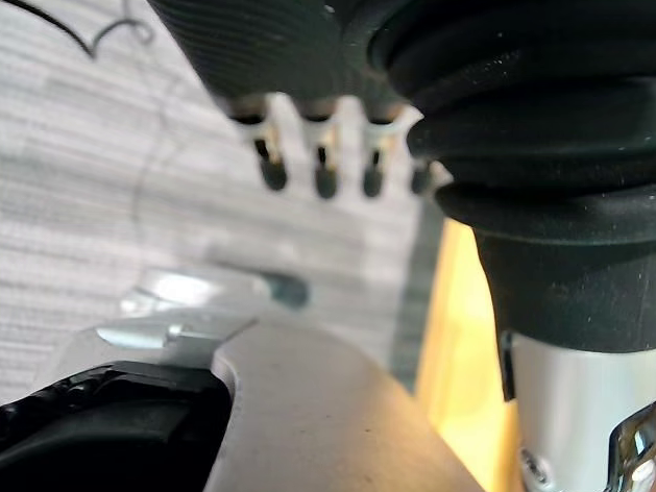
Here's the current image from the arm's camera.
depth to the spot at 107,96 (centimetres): 50
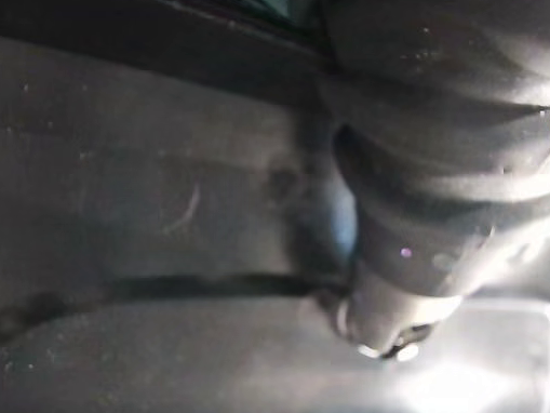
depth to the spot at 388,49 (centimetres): 7
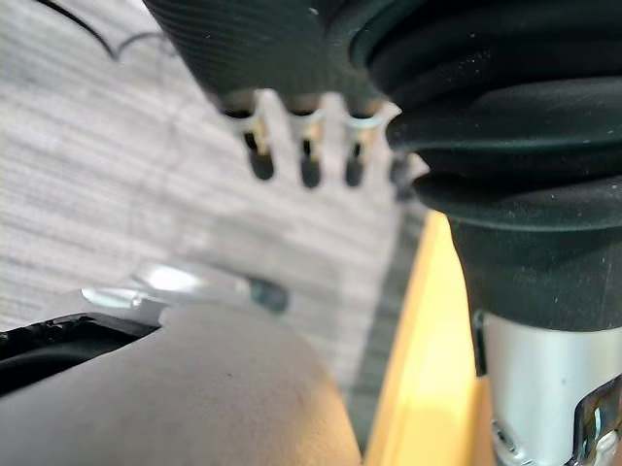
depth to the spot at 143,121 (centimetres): 53
